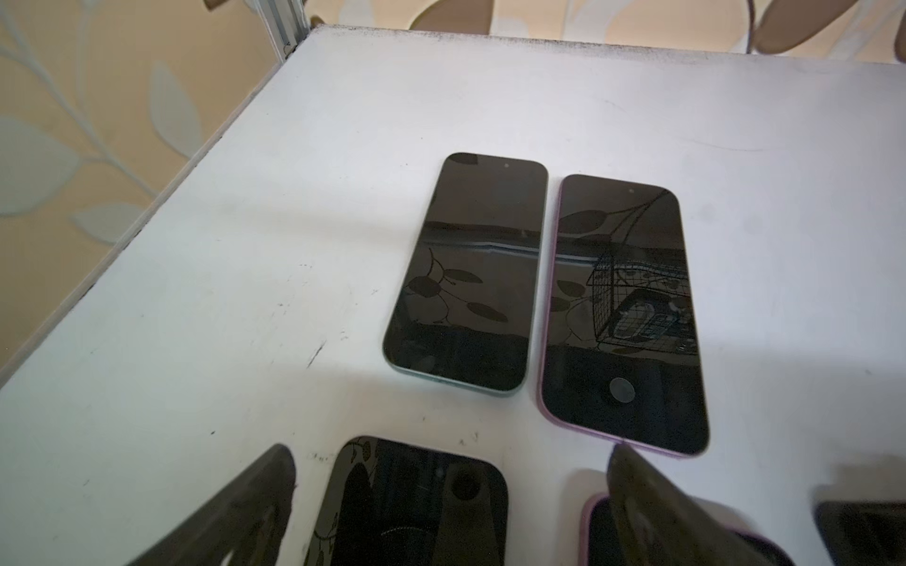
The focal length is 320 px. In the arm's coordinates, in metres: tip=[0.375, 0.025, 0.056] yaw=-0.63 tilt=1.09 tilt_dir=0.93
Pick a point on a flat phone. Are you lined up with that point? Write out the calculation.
Flat phone: at (407, 504)
Where the gripper would land if lowered straight down: (451, 475)
Offset right in the picture ≈ -0.017 m
Offset up in the picture ≈ -0.009 m
Picture right, in the arm's axes = (cos(yaw), sin(yaw)) = (cos(-0.63), sin(-0.63)) = (0.808, -0.589)
Picture up, in the arm's axes = (-sin(yaw), cos(yaw)) = (0.589, 0.808)
Move = offset right · picture right + offset up · picture up = -0.017 · (0.808, -0.589) + (-0.009) · (0.589, 0.808) = (-0.019, 0.003) m
New position = tip + move = (0.375, 0.025) + (-0.019, 0.003) = (0.356, 0.028) m
Length of the move = √((-0.019)² + 0.003²) = 0.019 m
Lined up (within 0.02 m)? 0.019 < 0.02, so yes
